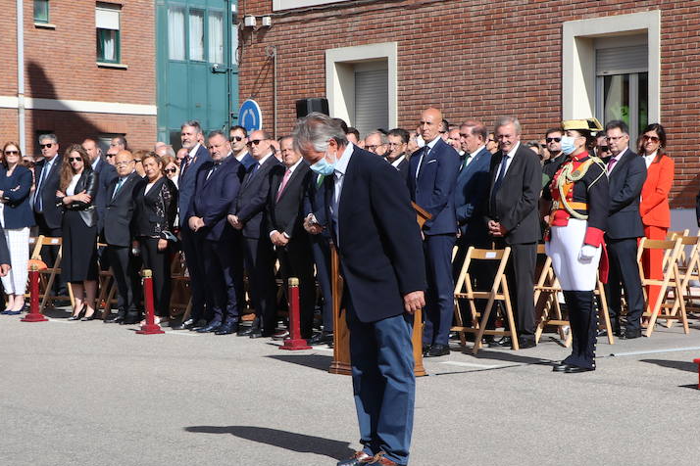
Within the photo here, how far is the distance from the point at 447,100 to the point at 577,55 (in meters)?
2.34

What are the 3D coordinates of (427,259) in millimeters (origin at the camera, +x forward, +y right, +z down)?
(13344, 726, 252)

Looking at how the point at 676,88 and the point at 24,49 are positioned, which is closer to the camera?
the point at 676,88

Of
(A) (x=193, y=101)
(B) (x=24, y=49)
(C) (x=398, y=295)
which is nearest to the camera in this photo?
(C) (x=398, y=295)

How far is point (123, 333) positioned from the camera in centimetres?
1605

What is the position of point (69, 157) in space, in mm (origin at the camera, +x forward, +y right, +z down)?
(18294, -3574, -964)

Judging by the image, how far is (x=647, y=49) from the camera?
741 inches

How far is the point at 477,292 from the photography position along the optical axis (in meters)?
14.0

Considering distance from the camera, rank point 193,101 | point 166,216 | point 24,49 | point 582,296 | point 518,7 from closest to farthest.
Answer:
1. point 582,296
2. point 166,216
3. point 518,7
4. point 24,49
5. point 193,101

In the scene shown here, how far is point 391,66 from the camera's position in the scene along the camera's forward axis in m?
21.7

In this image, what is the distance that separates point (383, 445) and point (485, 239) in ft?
21.0

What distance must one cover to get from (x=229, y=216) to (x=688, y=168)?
6.15 m

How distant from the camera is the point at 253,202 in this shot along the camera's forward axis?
1522 centimetres

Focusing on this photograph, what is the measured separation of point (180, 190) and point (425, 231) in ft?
13.3

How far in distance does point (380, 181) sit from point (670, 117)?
10891 millimetres

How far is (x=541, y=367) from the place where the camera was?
40.2ft

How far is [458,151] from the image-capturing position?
46.7 feet

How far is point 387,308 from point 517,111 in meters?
12.3

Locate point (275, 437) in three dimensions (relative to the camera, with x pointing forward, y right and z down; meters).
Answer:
(9.05, -0.48, 1.30)

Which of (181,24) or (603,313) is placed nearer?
(603,313)

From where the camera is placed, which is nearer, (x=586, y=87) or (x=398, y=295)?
(x=398, y=295)

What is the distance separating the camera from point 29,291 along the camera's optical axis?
18568 millimetres

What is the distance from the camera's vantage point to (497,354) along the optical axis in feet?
43.6
